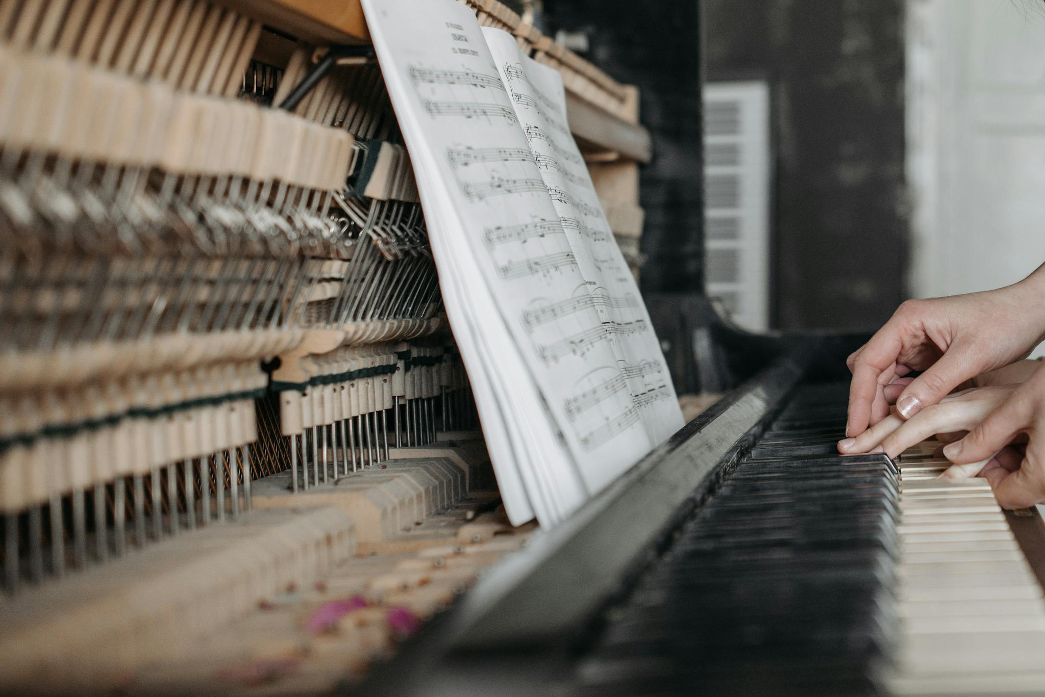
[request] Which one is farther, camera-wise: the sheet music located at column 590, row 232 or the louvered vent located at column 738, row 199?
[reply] The louvered vent
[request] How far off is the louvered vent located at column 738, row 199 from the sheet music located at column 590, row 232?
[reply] 2.0 m
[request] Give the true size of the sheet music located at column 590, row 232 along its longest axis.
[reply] 0.3 m
